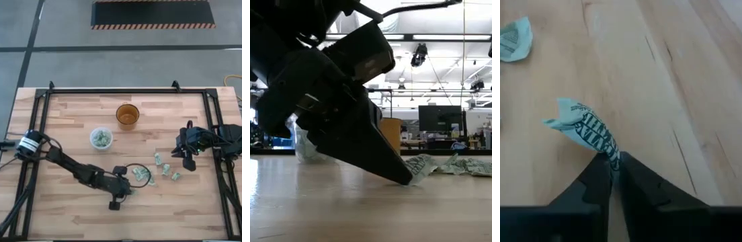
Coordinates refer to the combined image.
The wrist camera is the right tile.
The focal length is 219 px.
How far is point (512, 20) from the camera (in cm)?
16.1
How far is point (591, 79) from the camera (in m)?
0.137
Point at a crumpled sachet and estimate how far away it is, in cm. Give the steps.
Position in the image: (586, 128)
Endpoints: (558, 110), (619, 150)
Apparent size = √((619 - 558)² + (150 - 110)²) = 73 px
Real size ≈ 3.5 cm
Depth = focal length · real size / apparent size = 219 · 3.5 / 73 = 10.5 cm
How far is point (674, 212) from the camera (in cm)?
4.7
